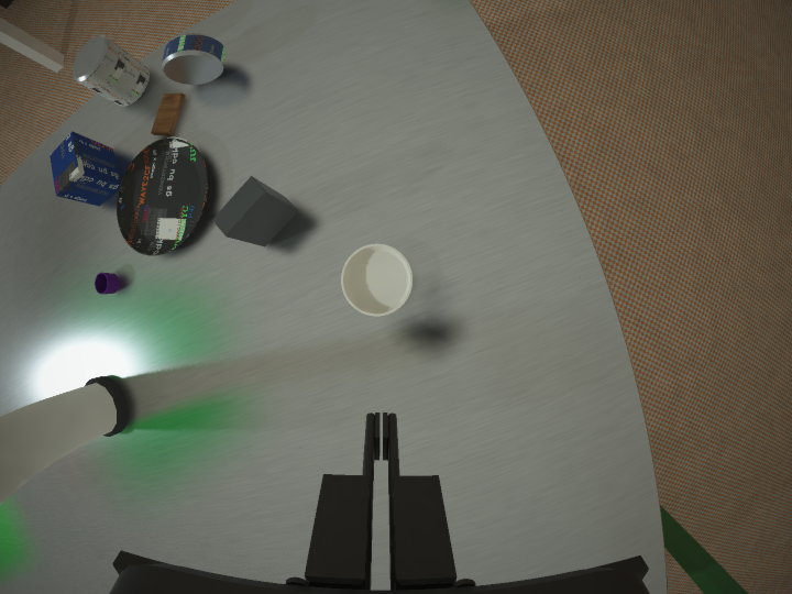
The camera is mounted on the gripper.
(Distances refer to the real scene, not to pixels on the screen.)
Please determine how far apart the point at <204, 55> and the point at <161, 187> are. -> 183 millimetres
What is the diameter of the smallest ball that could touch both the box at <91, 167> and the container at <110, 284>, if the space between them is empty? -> 108 millimetres
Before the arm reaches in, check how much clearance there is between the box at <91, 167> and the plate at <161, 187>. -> 13 millimetres
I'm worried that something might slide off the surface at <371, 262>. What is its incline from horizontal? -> 0 deg
